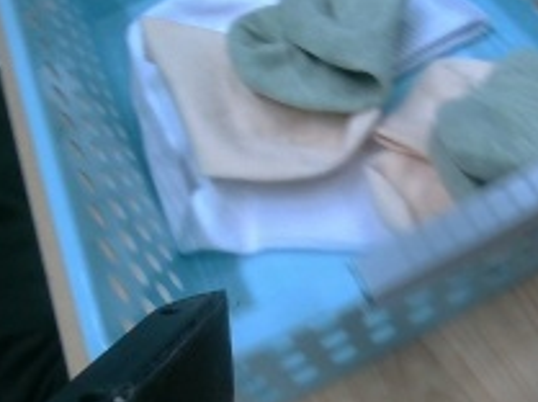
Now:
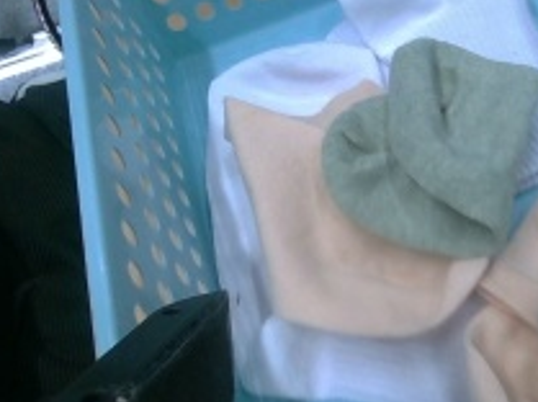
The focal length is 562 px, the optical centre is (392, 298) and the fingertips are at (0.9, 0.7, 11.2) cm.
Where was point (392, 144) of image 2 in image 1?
[288, 34]
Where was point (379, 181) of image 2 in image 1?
[281, 64]
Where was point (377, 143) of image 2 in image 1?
[275, 35]
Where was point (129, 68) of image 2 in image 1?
[59, 22]
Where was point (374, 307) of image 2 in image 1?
[286, 158]
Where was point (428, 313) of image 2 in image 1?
[333, 156]
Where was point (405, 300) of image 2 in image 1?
[313, 152]
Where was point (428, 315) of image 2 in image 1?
[334, 158]
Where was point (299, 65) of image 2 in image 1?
out of view
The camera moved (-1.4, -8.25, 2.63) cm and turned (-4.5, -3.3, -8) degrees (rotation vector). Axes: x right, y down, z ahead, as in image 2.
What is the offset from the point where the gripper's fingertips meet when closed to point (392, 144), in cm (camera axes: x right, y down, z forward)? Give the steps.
In image 1: (288, 34)
Lens distortion: small
With the camera's turn undone = (288, 34) rotated by (4.5, 3.3, 8) degrees = (359, -30)
Shift in y = -30 − 144 = -174 px
Pixels from centre = -30 − 298 = -328 px
Depth = (focal length × move down − pixels from centre × move ahead) / shift = (562 × (-8.25) − (-328) × 2.63) / (-174) = (-4636.5 − (-862.64)) / (-174) = -3773.86 / (-174) = 21.7 cm
Right of the camera = (x − centre x) × depth / focal length = (392 − 392) × 21.7 / 562 = 0.0 cm
Down from the camera = (y − centre y) × depth / focal length = (144 − 298) × 21.7 / 562 = -5.9 cm
Offset = (right, down, depth) − fingertips = (0.0, -5.9, 21.7) − (0.9, 0.7, 11.2) = (-0.9, -6.6, 10.5) cm
Between the fingers? no
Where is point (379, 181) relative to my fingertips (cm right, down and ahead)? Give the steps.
In image 1: (281, 64)
Lens distortion: small
With the camera's turn undone = (281, 64) rotated by (4.5, 3.3, 8) degrees = (348, 1)
Shift in y = 1 − 181 = -180 px
Pixels from centre = 1 − 298 = -297 px
Depth = (focal length × move down − pixels from centre × move ahead) / shift = (562 × (-8.25) − (-297) × 2.63) / (-180) = (-4636.5 − (-781.11)) / (-180) = -3855.39 / (-180) = 21.4 cm
Right of the camera = (x − centre x) × depth / focal length = (379 − 392) × 21.4 / 562 = -0.5 cm
Down from the camera = (y − centre y) × depth / focal length = (181 − 298) × 21.4 / 562 = -4.5 cm
Offset = (right, down, depth) − fingertips = (-0.5, -4.5, 21.4) − (0.9, 0.7, 11.2) = (-1.4, -5.2, 10.2) cm
Between the fingers? no
